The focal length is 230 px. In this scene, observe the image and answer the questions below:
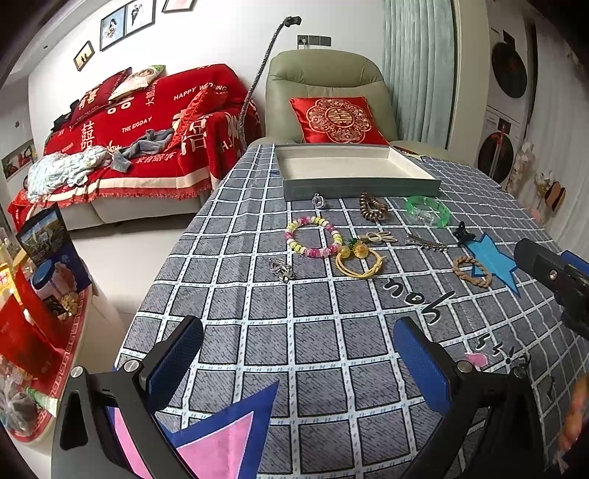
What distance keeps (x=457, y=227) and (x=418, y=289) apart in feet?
0.565

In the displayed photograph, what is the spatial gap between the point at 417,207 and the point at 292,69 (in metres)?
1.184

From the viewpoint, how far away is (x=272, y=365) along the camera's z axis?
6.09 inches

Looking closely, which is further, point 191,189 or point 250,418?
point 191,189

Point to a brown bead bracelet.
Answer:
(373, 206)

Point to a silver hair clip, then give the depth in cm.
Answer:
(426, 242), 25.7 cm

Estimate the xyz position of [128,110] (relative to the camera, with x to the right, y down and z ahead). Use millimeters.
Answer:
(-1310, -1096, 1137)

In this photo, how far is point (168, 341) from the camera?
7.8 cm

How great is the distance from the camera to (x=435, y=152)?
855mm

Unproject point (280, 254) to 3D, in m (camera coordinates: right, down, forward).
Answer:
(-0.018, 0.003, 0.250)

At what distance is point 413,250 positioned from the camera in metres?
0.251

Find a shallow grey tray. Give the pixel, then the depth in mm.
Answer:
(363, 187), 336 mm

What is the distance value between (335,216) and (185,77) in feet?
5.477

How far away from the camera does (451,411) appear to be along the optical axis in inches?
1.71

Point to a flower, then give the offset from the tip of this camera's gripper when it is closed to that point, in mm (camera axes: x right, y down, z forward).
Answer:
[360, 248], offset (70, -38, 111)

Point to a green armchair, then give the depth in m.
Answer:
(324, 88), 1.051 m

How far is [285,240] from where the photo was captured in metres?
0.267

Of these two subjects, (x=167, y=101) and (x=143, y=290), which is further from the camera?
(x=167, y=101)

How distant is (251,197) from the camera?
13.87 inches

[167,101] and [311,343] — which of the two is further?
[167,101]

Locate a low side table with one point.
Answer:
(105, 328)

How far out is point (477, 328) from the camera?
0.162 meters

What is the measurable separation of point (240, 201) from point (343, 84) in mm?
1200
